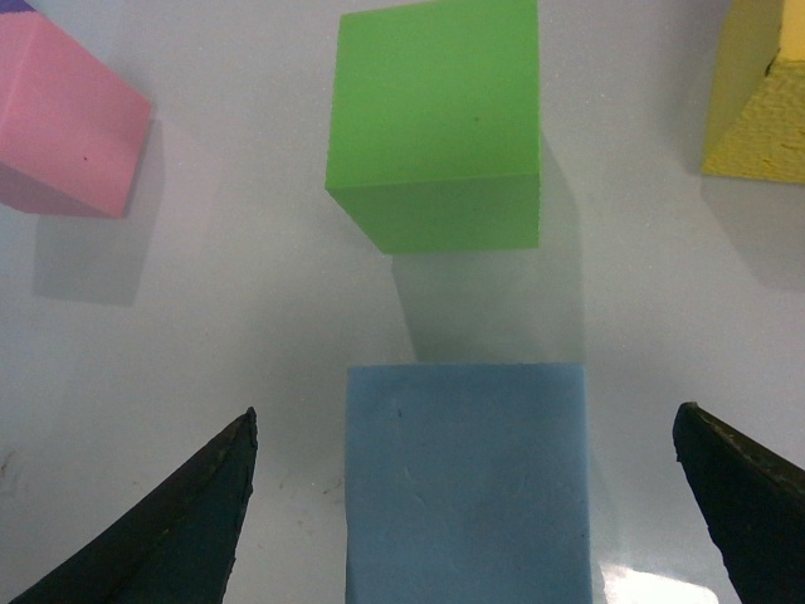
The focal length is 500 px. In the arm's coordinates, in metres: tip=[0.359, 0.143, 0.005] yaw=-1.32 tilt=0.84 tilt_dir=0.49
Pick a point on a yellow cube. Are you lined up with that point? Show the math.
Yellow cube: pixel (762, 102)
Going straight down, the gripper lands at: (455, 425)
Error right in the picture ≈ 0.086 m
Error up in the picture ≈ 0.090 m
Picture right, in the arm's axes = (cos(yaw), sin(yaw)) = (cos(-1.32), sin(-1.32)) = (0.248, -0.969)
Picture up, in the arm's axes = (-sin(yaw), cos(yaw)) = (0.969, 0.248)
Move = error right × picture right + error up × picture up = 0.086 × (0.248, -0.969) + 0.090 × (0.969, 0.248) = (0.109, -0.061) m
Goal = tip + move = (0.359, 0.143) + (0.109, -0.061) = (0.468, 0.082) m
Distance to move = √(0.109² + (-0.061)²) = 0.125 m
Lined up (within 0.02 m)? 0.125 ≥ 0.02, so no
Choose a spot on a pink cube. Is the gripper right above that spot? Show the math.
Pink cube: pixel (63, 120)
Going straight down, the gripper lands at: (455, 425)
Error right in the picture ≈ -0.163 m
Error up in the picture ≈ 0.123 m
Picture right, in the arm's axes = (cos(yaw), sin(yaw)) = (cos(-1.32), sin(-1.32)) = (0.248, -0.969)
Picture up, in the arm's axes = (-sin(yaw), cos(yaw)) = (0.969, 0.248)
Move = error right × picture right + error up × picture up = -0.163 × (0.248, -0.969) + 0.123 × (0.969, 0.248) = (0.079, 0.188) m
Goal = tip + move = (0.359, 0.143) + (0.079, 0.188) = (0.438, 0.331) m
Distance to move = √(0.079² + 0.188²) = 0.204 m
Lined up (within 0.02 m)? 0.204 ≥ 0.02, so no
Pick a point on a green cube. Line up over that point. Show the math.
Green cube: pixel (440, 120)
Going straight down, the gripper lands at: (455, 425)
Error right in the picture ≈ -0.003 m
Error up in the picture ≈ 0.085 m
Picture right, in the arm's axes = (cos(yaw), sin(yaw)) = (cos(-1.32), sin(-1.32)) = (0.248, -0.969)
Picture up, in the arm's axes = (-sin(yaw), cos(yaw)) = (0.969, 0.248)
Move = error right × picture right + error up × picture up = -0.003 × (0.248, -0.969) + 0.085 × (0.969, 0.248) = (0.082, 0.024) m
Goal = tip + move = (0.359, 0.143) + (0.082, 0.024) = (0.441, 0.167) m
Distance to move = √(0.082² + 0.024²) = 0.085 m
Lined up before moving (within 0.02 m)? 0.085 ≥ 0.02, so no
